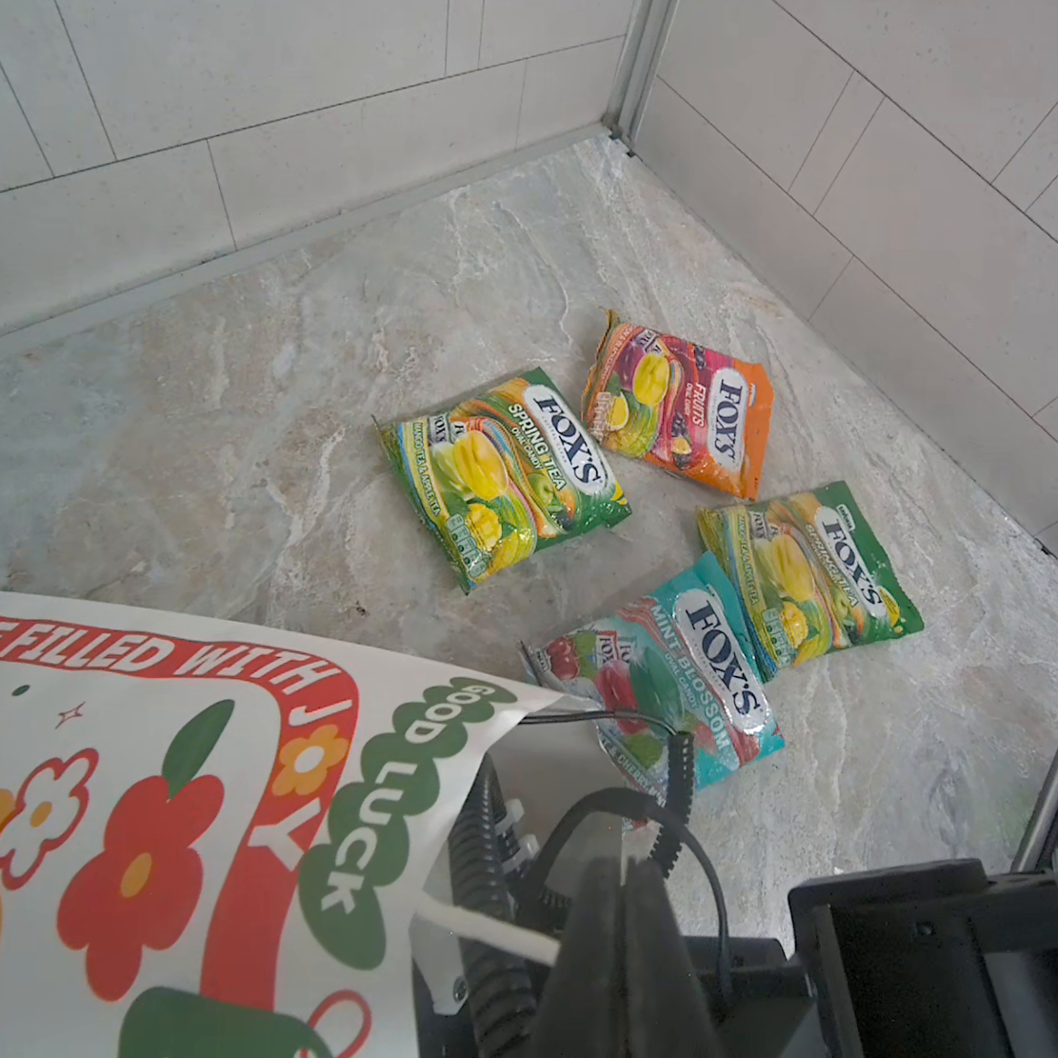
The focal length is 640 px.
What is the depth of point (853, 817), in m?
0.45
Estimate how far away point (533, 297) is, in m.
0.58
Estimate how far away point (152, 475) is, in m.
0.41
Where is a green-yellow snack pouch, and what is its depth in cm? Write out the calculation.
Pixel: (504, 469)
Edge pixels: (418, 510), (586, 433)
Span in pixels = sqrt((586 - 418)^2 + (510 - 433)^2) = 185 px
Actual span ≈ 13.6 cm
Distance from the camera = focal length * actual span / span in pixels = 640 * 13.6 / 185 = 47.0 cm
